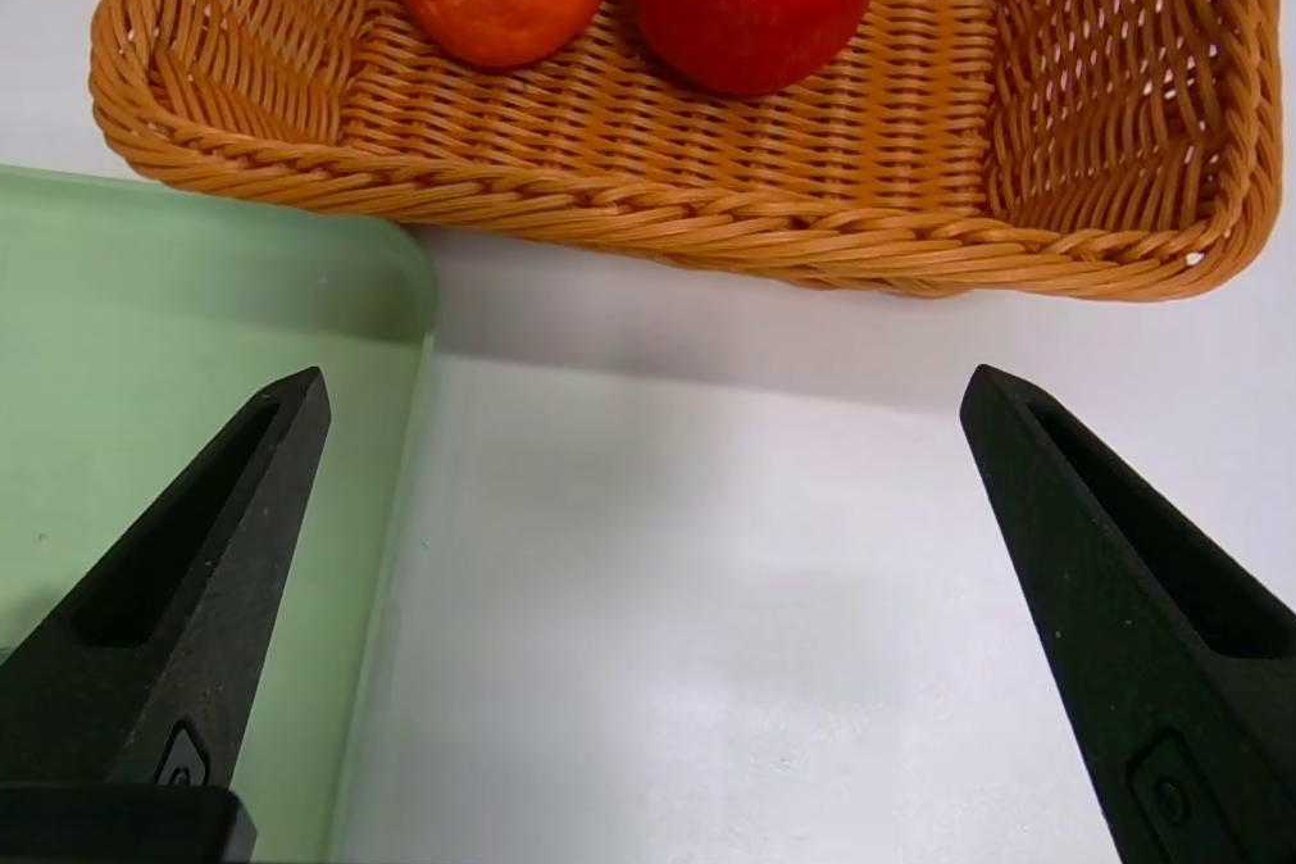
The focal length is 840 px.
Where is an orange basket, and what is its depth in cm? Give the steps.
Pixel: (640, 205)
Endpoints: (103, 132), (1282, 132)
Apparent size = 1282 - 103 = 1179 px
Actual size: about 28.5 cm
Distance from the camera = focal length * actual size / apparent size = 840 * 28.5 / 1179 = 20.3 cm
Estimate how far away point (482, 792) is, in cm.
24.9
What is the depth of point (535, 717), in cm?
25.5
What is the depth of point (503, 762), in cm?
25.2
